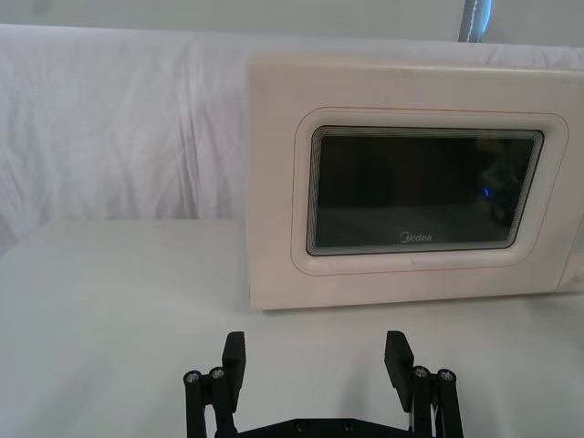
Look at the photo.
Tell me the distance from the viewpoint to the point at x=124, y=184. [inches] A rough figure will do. The depth is 26 inches.
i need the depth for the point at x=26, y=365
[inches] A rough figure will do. Roughly 13 inches.
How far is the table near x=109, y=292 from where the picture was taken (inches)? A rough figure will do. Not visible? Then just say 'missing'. 17 inches, roughly.
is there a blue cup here No
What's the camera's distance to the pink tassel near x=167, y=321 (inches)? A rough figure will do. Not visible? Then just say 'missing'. missing
